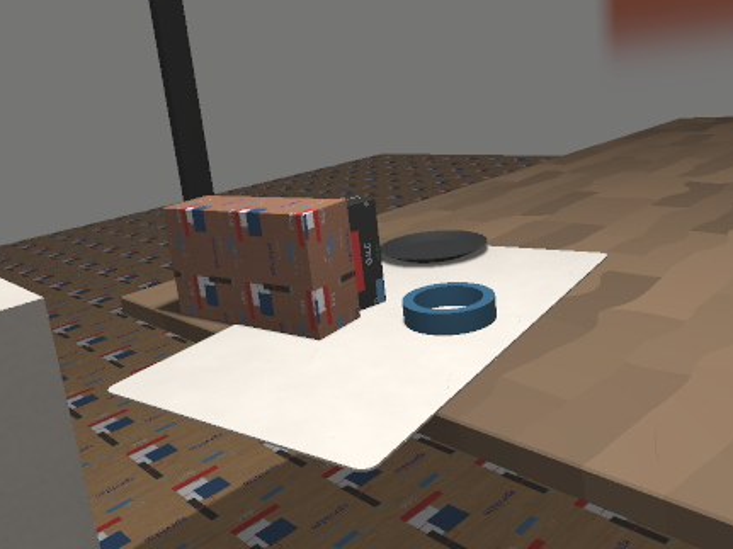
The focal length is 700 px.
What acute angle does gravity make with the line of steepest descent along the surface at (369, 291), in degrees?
0°

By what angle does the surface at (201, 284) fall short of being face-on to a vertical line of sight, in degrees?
90°

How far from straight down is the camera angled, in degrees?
73°

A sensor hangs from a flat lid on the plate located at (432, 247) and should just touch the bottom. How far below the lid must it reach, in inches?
0.4 inches

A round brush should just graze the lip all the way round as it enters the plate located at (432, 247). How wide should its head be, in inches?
6.1 inches

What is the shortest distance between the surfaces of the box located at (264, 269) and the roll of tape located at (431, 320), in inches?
2.1 inches

